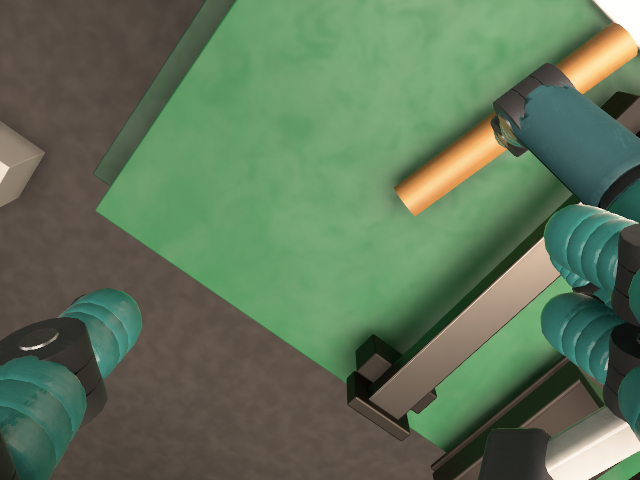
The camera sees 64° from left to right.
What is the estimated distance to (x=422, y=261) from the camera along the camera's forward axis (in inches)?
16.63

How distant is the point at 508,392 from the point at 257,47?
0.37m

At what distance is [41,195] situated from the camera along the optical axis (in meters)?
1.19

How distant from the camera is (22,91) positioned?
1.10m

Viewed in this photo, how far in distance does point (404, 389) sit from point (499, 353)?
10.6 centimetres

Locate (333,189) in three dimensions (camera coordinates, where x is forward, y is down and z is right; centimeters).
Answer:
(40.1, -4.0, 1.1)

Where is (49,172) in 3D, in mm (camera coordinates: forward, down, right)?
(1171, -155, -622)

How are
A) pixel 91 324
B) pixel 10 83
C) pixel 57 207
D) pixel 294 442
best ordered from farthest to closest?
pixel 294 442, pixel 57 207, pixel 10 83, pixel 91 324

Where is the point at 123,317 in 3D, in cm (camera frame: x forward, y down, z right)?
(12.2, 1.9, -4.7)

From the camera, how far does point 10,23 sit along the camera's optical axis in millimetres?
1052

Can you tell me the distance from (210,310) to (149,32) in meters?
0.66

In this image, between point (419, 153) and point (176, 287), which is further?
point (176, 287)

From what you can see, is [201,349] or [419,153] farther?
[201,349]

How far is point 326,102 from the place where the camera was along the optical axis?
0.38 meters

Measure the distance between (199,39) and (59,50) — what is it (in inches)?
32.86

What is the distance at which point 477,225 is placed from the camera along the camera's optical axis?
1.343ft

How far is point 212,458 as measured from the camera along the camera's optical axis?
4.885ft

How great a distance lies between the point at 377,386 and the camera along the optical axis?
41.3 centimetres

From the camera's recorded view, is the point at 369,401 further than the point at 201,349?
No

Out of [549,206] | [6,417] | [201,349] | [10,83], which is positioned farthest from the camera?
[201,349]

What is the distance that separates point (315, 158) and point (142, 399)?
4.069ft

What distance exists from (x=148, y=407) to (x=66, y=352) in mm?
1460

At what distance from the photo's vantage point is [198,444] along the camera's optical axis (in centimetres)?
147.0
